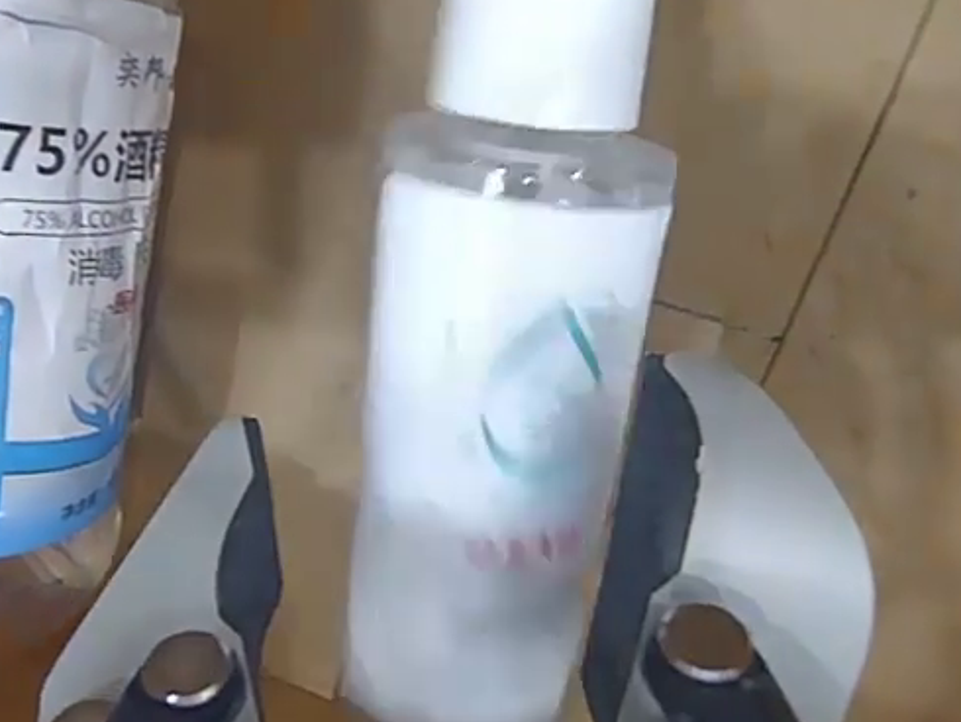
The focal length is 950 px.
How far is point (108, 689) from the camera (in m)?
0.090
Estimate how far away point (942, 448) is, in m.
0.162
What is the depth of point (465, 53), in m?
0.101
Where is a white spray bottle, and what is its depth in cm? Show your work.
Location: (528, 206)
Edges: (381, 204), (664, 236)
Size in the image = √((664 - 381)² + (236 - 204)²) = 285 px
Physical size ≈ 3.2 cm
Distance = focal length · physical size / size in the image = 950 · 3.2 / 285 = 10.7 cm
